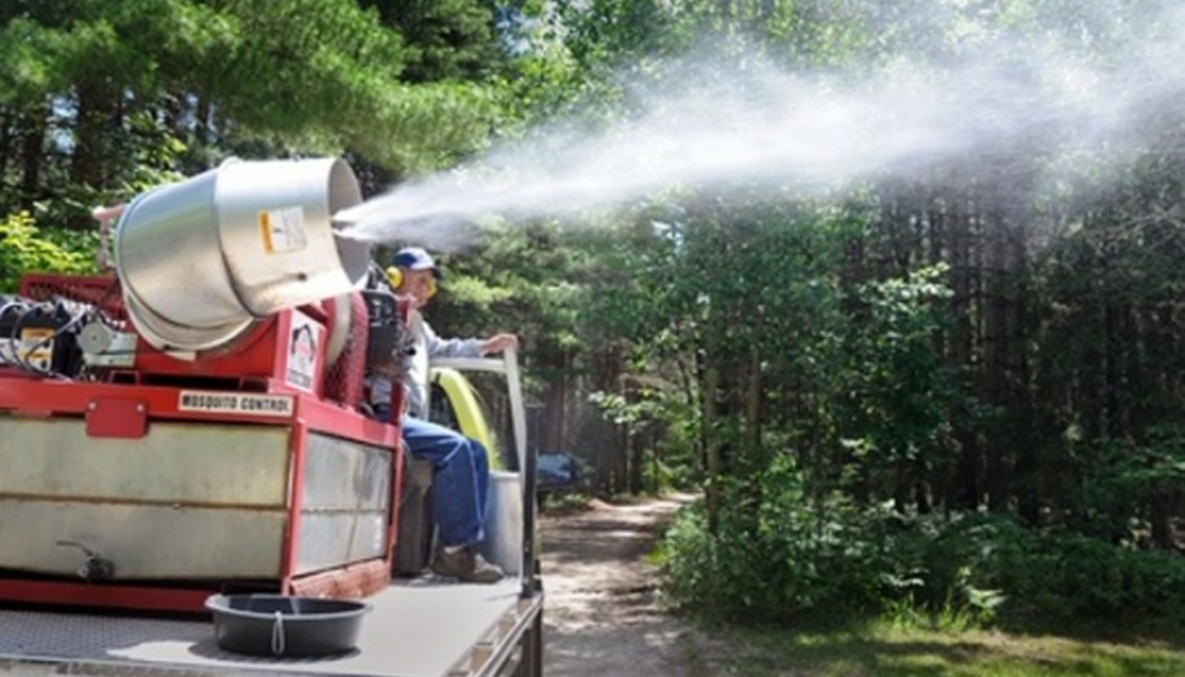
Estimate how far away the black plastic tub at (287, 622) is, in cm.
214.1
